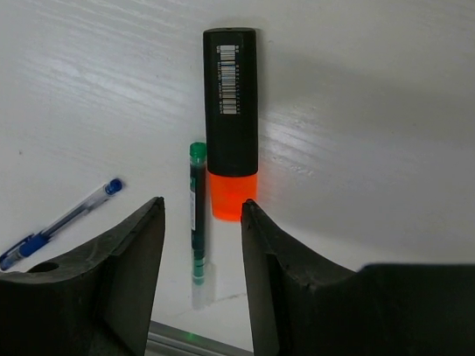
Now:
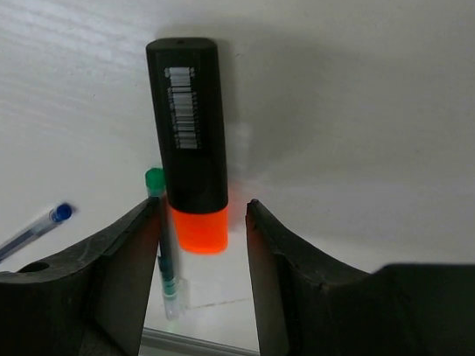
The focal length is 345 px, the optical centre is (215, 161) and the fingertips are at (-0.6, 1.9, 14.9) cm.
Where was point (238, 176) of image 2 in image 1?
[266, 148]
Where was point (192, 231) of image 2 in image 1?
[226, 195]
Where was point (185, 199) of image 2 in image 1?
[222, 163]
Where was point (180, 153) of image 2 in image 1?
[222, 119]
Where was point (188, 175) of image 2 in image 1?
[227, 139]
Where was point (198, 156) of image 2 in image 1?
[236, 121]
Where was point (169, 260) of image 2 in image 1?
[201, 233]
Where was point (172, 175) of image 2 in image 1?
[213, 140]
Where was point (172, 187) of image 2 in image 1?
[212, 152]
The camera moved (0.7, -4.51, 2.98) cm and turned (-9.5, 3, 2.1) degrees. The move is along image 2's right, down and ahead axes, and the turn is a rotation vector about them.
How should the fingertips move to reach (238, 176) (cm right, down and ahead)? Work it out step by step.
Match in image 1: (266, 148)
Lens distortion: small
Corrected for the turn = (266, 148) rotated by (9.5, -3, -2.1) degrees = (247, 89)
Shift in y = 89 - 176 = -87 px
Pixels from centre = 89 - 161 = -72 px
Depth = (focal length · move down - pixels from centre · move ahead) / shift = (345 · (-4.51) - (-72) · 2.98) / (-87) = (-1555.95 - (-214.56)) / (-87) = -1341.39 / (-87) = 15.4 cm
Right of the camera = (x - centre x) · depth / focal length = (238 - 215) · 15.4 / 345 = 1.0 cm
Down from the camera = (y - centre y) · depth / focal length = (176 - 161) · 15.4 / 345 = 0.7 cm
From the fingertips = (right, down, depth) - fingertips = (1.0, 0.7, 15.4) - (-0.6, 1.9, 14.9) = (1.6, -1.2, 0.5) cm
Would the fingertips close on that exact spot? maybe
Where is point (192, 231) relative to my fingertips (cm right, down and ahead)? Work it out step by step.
Match in image 1: (226, 195)
Lens distortion: small
Corrected for the turn = (226, 195) rotated by (9.5, -3, -2.1) degrees = (208, 138)
Shift in y = 138 - 231 = -93 px
Pixels from centre = 138 - 161 = -23 px
Depth = (focal length · move down - pixels from centre · move ahead) / shift = (345 · (-4.51) - (-23) · 2.98) / (-93) = (-1555.95 - (-68.54)) / (-93) = -1487.41 / (-93) = 16.0 cm
Right of the camera = (x - centre x) · depth / focal length = (192 - 215) · 16.0 / 345 = -1.1 cm
Down from the camera = (y - centre y) · depth / focal length = (231 - 161) · 16.0 / 345 = 3.2 cm
From the fingertips = (right, down, depth) - fingertips = (-1.1, 3.2, 16.0) - (-0.6, 1.9, 14.9) = (-0.5, 1.3, 1.1) cm
Would the fingertips close on that exact spot? maybe
